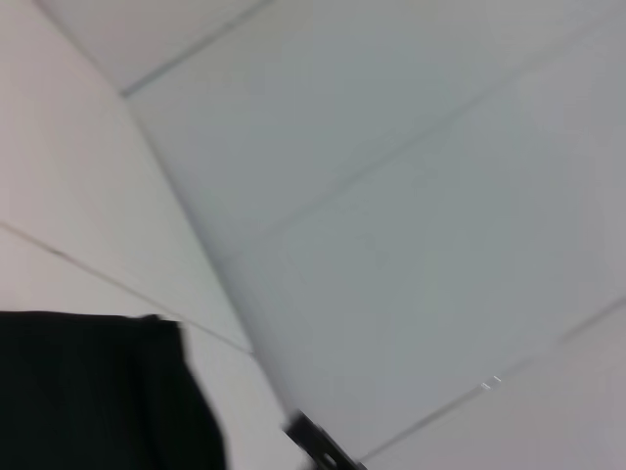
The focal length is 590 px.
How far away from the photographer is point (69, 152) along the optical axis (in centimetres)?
61.5

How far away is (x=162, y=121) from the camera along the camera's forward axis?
3.503 ft

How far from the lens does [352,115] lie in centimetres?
97.5

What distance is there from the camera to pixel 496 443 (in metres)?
0.779

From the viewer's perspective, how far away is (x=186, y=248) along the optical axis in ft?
2.707

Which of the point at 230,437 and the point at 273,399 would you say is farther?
the point at 273,399

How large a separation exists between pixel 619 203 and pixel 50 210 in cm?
72.4

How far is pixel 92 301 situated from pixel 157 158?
22.08 inches

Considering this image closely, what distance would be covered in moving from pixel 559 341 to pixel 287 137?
51.8 centimetres

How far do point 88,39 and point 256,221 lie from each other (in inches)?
15.65

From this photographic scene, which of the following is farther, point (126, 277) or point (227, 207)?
point (227, 207)

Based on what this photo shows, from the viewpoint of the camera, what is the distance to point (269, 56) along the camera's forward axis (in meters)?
1.049

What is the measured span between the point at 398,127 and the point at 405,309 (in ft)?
0.961

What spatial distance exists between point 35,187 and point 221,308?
36.9cm

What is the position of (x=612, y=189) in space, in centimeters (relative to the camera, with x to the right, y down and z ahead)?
(42.6, -6.9, 83.6)

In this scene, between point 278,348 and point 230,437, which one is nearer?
point 230,437

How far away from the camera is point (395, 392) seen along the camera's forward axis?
831 mm

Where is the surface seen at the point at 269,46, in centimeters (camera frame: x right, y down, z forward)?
(-6.5, -34.0, 105.5)

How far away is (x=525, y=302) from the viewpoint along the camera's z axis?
2.696 ft

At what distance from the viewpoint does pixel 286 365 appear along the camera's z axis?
0.883 m

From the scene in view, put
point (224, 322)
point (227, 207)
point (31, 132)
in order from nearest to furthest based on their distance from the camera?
point (31, 132) < point (224, 322) < point (227, 207)

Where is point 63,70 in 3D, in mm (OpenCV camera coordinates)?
(-310, -216, 769)

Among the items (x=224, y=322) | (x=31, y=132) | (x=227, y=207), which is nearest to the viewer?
(x=31, y=132)
